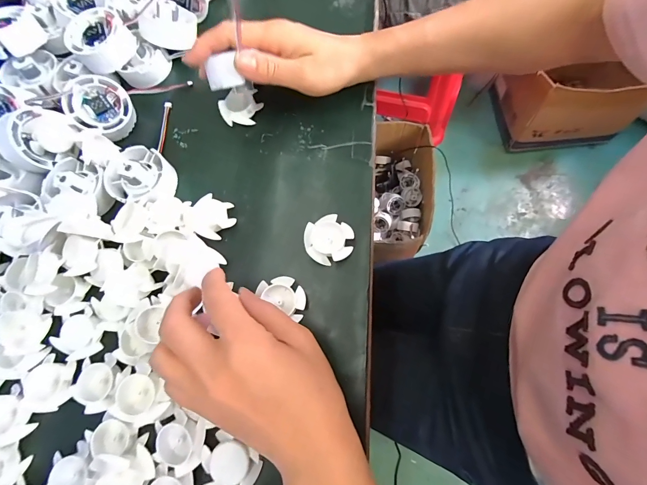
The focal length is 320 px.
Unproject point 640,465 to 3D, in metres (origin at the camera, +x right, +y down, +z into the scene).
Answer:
(0.165, 0.116, 0.164)

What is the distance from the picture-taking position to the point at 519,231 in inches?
39.75

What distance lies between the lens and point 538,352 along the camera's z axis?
0.261m

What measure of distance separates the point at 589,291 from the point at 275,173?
26.1 cm

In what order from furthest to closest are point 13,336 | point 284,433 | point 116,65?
point 116,65, point 13,336, point 284,433

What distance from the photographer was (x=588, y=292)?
0.220m

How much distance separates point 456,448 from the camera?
1.261 feet

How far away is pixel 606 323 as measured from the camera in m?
0.202

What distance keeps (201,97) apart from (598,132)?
1167 mm

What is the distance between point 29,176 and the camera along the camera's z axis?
0.957 feet

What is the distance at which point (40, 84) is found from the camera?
1.060ft

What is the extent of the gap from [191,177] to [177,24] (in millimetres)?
164

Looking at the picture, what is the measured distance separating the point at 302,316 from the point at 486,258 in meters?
0.301

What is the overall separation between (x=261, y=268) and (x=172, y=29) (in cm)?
26.5

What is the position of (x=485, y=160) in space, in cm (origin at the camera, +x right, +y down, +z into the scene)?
(55.6, -28.3, 108.5)

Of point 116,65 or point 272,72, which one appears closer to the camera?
point 272,72

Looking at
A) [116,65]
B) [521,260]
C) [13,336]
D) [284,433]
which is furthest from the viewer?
[521,260]

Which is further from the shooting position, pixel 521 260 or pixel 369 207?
pixel 521 260

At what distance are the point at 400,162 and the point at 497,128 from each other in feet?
1.293

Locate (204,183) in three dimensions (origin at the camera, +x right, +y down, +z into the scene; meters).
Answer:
(-0.113, -0.056, 0.300)

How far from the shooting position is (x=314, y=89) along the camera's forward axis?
0.887 feet

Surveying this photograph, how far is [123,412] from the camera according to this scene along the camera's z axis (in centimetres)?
22.2

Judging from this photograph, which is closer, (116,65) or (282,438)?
(282,438)
